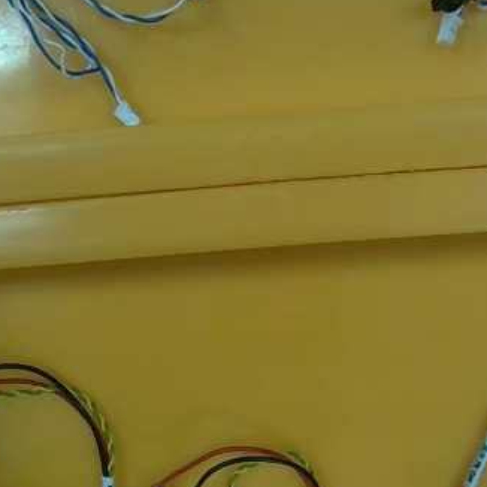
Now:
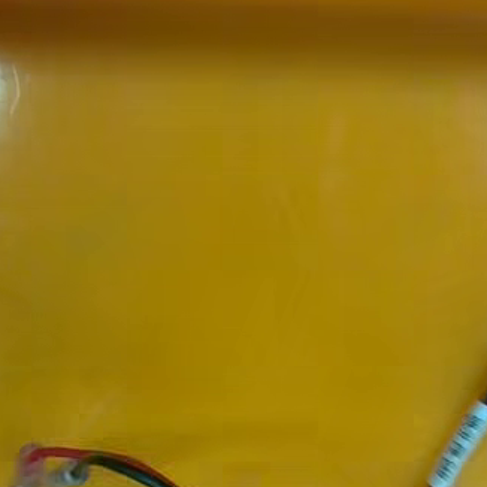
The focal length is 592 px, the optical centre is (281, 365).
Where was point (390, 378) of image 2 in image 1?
[431, 426]
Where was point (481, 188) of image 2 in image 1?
[473, 316]
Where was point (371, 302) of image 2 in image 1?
[416, 384]
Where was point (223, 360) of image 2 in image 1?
[333, 425]
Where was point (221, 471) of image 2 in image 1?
out of view
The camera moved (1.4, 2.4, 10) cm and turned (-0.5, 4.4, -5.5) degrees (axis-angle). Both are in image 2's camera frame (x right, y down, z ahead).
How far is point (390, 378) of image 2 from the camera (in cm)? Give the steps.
Match in image 1: (431, 426)
Lens distortion: small
Corrected for the turn = (431, 426) rotated by (0.5, -4.4, 5.5) degrees = (377, 432)
Shift in y = 432 - 378 = 54 px
Pixels from centre = 432 - 365 = 67 px
Depth = (focal length * move down - pixels from centre * move ahead) / shift = (592 * 2.4 - 67 * 10) / 54 = (1420.8 - 670) / 54 = 750.8 / 54 = 13.9 cm
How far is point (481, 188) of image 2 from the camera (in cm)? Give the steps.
Match in image 1: (473, 316)
Lens distortion: small
Corrected for the turn = (473, 316) rotated by (0.5, -4.4, 5.5) degrees = (428, 328)
Shift in y = 328 - 188 = 140 px
Pixels from centre = 328 - 365 = -37 px
Depth = (focal length * move down - pixels from centre * move ahead) / shift = (592 * 2.4 - (-37) * 10) / 140 = (1420.8 - (-370)) / 140 = 1790.8 / 140 = 12.8 cm
